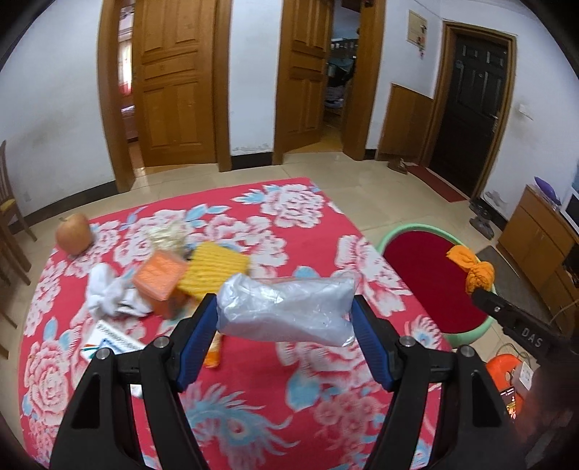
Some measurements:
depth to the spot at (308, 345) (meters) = 0.19
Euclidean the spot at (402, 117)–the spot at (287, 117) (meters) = 1.23
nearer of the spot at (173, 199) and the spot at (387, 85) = spot at (173, 199)
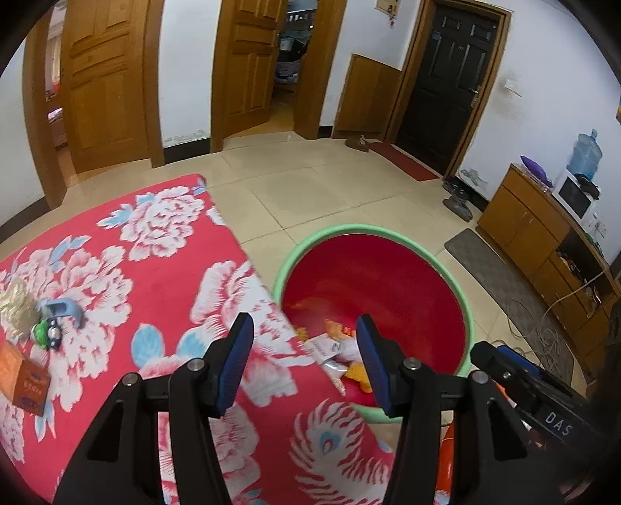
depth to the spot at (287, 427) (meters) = 0.13
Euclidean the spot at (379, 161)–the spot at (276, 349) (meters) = 2.06
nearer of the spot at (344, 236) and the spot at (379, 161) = spot at (344, 236)
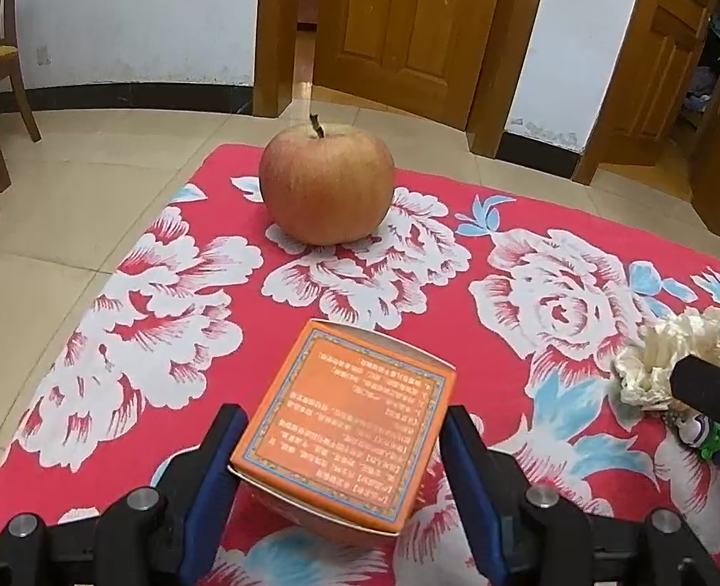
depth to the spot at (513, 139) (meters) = 1.56
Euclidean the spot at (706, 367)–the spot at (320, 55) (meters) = 2.10
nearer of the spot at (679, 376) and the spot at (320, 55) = spot at (679, 376)
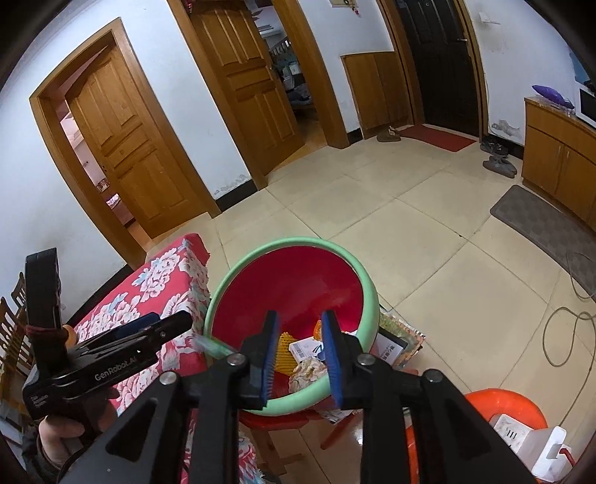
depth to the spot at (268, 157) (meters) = 2.02
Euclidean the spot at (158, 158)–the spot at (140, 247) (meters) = 0.86
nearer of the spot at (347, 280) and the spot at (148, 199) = spot at (347, 280)
